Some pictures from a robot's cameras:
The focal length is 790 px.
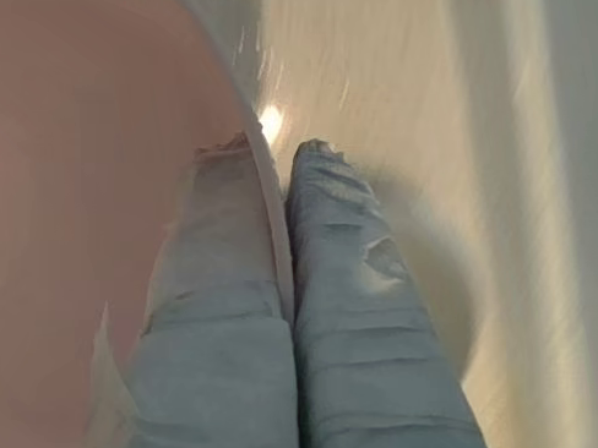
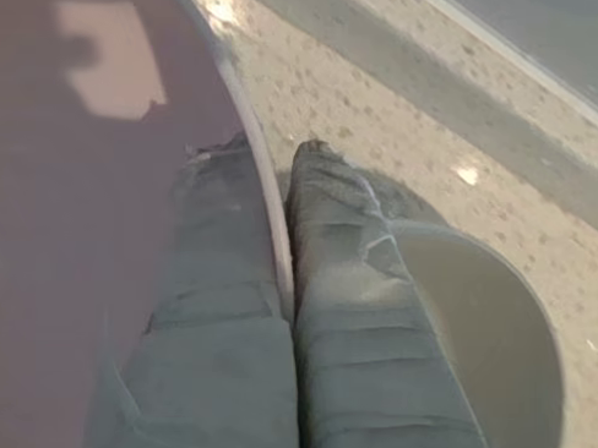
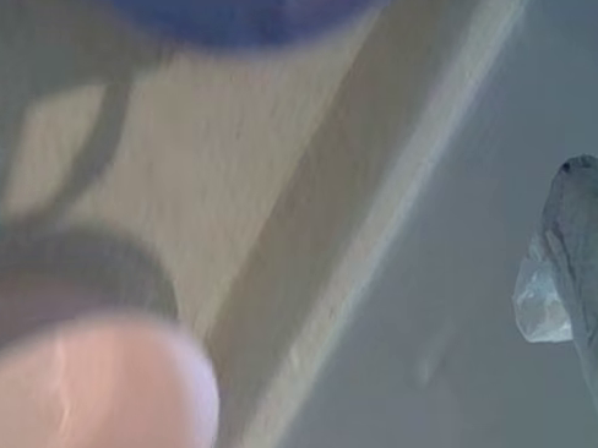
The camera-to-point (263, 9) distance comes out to 26 cm.
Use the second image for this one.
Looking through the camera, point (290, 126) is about 27 cm away.
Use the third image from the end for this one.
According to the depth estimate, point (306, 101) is 39 cm from the camera.
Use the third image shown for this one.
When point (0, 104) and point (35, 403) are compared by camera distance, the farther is point (35, 403).
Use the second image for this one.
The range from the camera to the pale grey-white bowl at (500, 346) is 26 cm.
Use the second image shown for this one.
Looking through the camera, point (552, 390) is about 25 cm away.
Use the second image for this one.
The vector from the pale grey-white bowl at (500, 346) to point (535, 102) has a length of 8 cm.
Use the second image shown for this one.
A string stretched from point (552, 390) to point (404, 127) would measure 10 cm.
